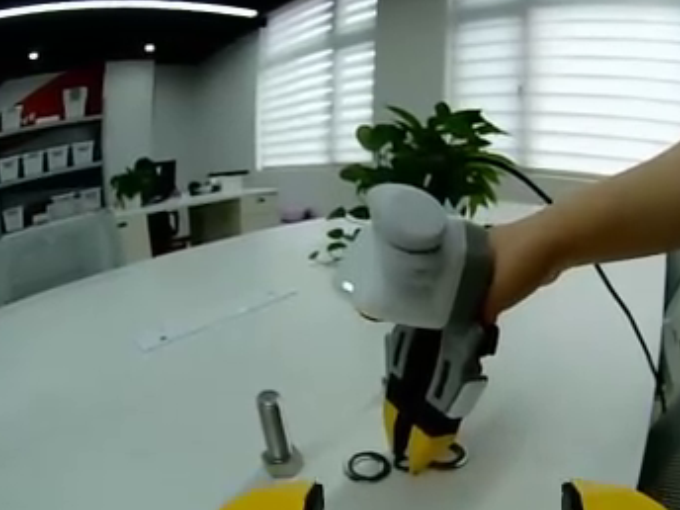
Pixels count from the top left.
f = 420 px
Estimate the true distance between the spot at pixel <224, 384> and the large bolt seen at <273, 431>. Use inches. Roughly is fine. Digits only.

7

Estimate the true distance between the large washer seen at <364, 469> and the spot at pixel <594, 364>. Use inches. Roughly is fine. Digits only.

12

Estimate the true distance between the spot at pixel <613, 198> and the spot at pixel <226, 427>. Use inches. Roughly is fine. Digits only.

14

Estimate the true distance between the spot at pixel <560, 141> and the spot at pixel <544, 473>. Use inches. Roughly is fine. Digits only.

91

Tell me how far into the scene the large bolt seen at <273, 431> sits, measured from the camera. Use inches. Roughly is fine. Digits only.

11

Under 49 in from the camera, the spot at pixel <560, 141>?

no

